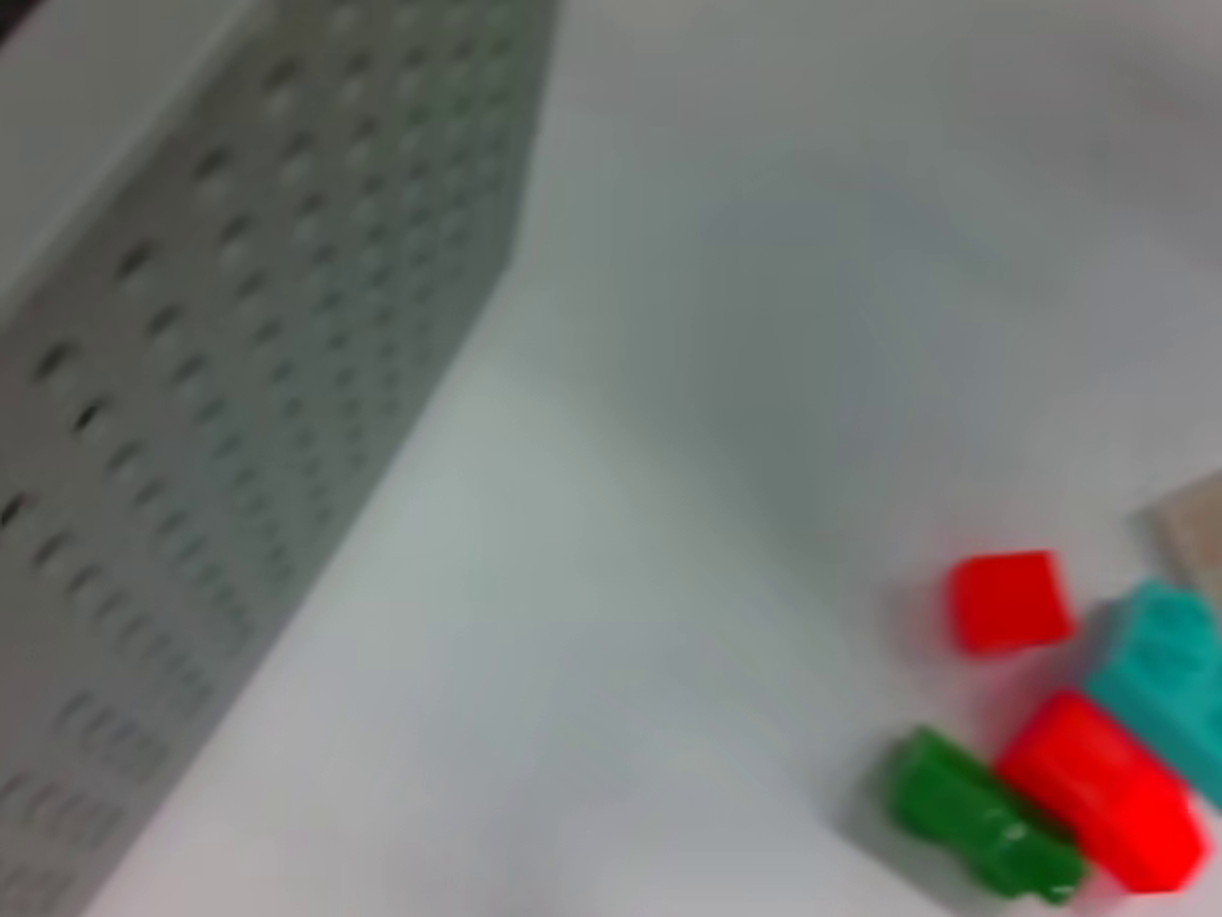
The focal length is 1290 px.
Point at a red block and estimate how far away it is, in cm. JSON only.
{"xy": [1074, 761], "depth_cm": 21.2}
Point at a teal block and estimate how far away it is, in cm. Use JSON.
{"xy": [1159, 678], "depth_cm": 21.1}
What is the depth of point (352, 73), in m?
0.12
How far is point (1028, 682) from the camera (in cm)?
23.1
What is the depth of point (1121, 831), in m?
0.21
